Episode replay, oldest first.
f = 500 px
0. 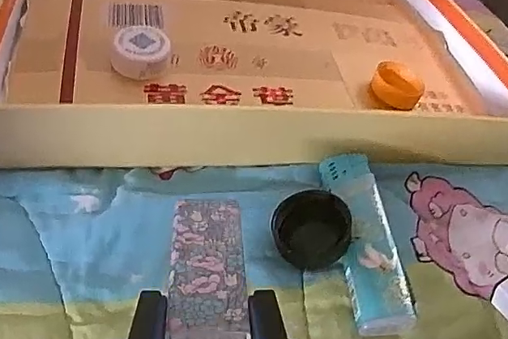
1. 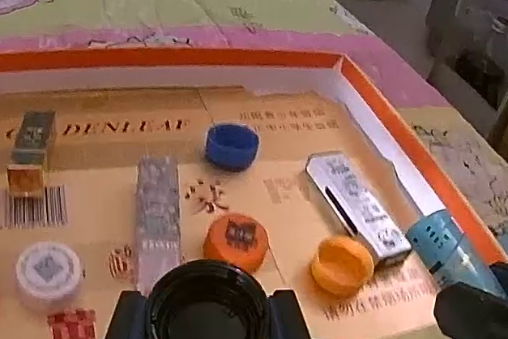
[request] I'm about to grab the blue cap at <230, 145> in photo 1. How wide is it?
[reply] 3.0 cm
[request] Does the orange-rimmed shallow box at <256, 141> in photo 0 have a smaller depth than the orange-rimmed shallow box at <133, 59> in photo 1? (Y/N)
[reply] Y
